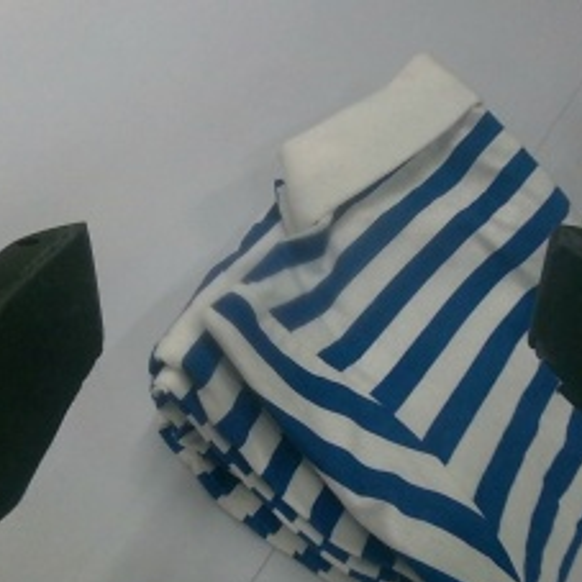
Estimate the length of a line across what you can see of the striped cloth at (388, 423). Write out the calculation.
Physical size: about 15.4 cm
Endpoints: (300, 561), (547, 177)
Size in the image = sqrt((547 - 300)^2 + (561 - 177)^2) = 457 px
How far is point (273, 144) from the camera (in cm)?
24.6
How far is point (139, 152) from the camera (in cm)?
23.2
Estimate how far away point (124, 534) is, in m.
0.16
